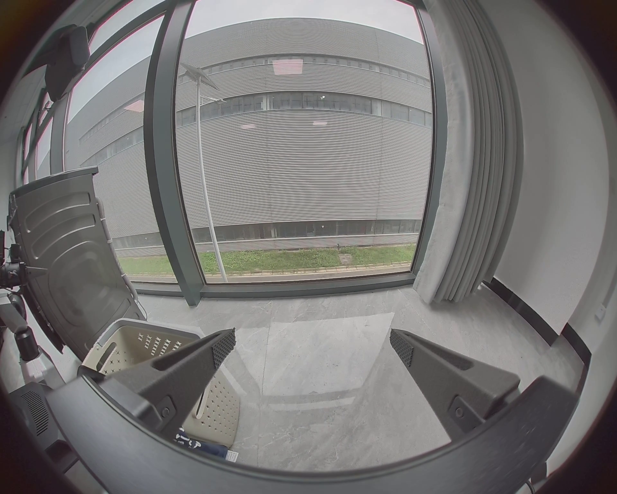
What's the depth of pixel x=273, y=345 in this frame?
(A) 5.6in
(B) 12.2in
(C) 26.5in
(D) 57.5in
C

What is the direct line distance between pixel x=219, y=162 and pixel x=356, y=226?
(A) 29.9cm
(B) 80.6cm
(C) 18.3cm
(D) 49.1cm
B

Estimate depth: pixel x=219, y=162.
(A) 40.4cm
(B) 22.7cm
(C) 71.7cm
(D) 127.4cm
C

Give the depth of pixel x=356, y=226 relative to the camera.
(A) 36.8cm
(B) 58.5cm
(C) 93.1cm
C

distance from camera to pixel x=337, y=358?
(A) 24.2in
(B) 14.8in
A

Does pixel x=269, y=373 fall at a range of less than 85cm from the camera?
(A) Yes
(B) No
A

